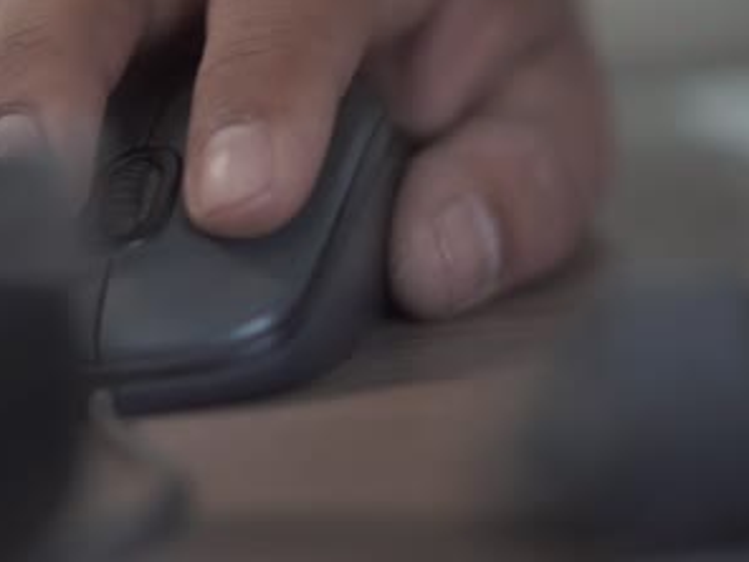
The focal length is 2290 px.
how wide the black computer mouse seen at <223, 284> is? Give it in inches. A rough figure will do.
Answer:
2 inches wide.
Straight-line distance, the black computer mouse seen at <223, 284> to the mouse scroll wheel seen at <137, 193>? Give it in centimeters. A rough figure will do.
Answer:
They're about 3 centimeters apart.
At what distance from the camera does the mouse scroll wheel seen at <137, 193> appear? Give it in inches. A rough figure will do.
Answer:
Depth: 13 inches.
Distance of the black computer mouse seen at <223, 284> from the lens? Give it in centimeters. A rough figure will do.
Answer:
Roughly 30 centimeters from the viewpoint.
